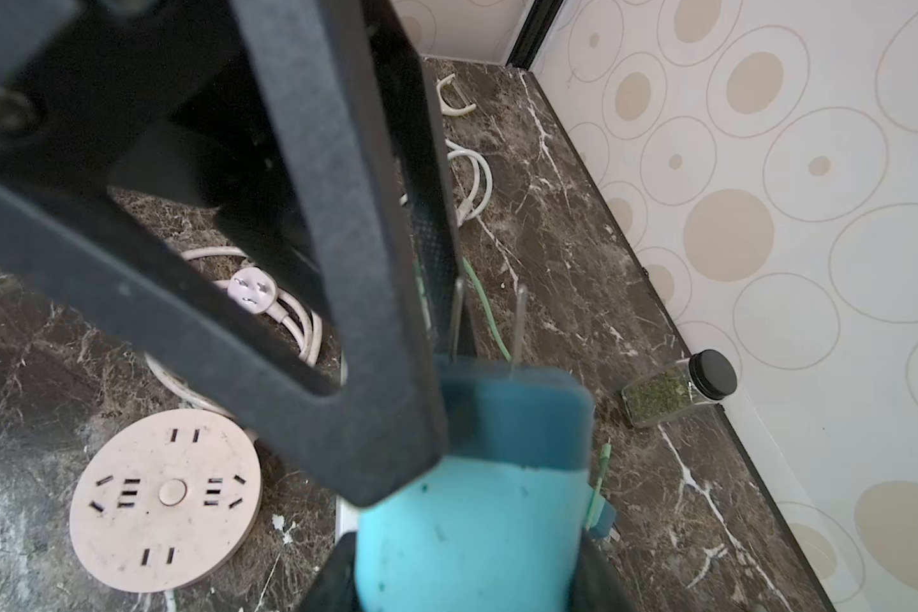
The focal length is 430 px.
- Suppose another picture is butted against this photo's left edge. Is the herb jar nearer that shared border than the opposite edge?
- no
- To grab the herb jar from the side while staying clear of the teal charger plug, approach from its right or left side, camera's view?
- right
